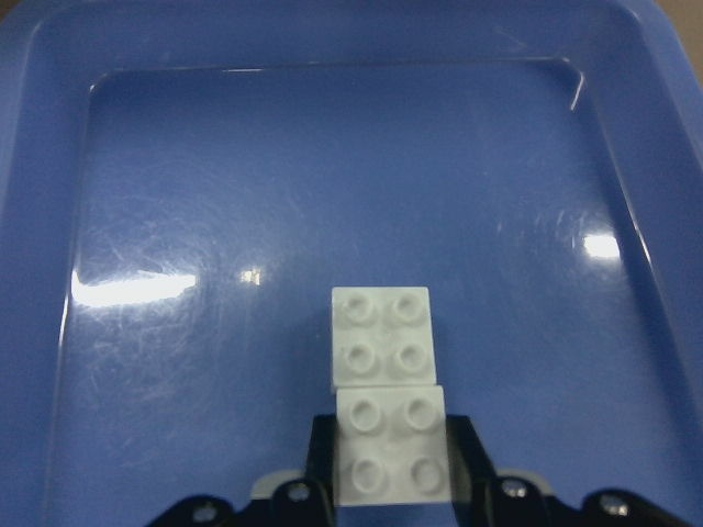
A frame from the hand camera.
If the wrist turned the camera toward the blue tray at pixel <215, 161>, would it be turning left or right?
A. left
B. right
A. left
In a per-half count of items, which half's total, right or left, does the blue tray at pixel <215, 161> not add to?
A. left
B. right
B. right
